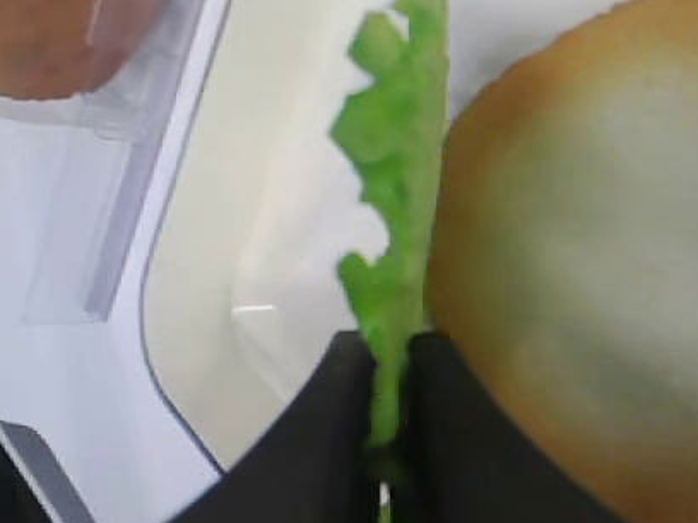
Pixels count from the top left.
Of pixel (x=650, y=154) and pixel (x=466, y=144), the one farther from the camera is pixel (x=466, y=144).
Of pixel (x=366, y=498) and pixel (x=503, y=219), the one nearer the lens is pixel (x=366, y=498).
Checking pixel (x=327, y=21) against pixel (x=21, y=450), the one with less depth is pixel (x=327, y=21).
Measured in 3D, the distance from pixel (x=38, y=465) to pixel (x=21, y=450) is 1.8 centimetres.
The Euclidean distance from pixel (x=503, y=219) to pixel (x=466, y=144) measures 1.8 centimetres.
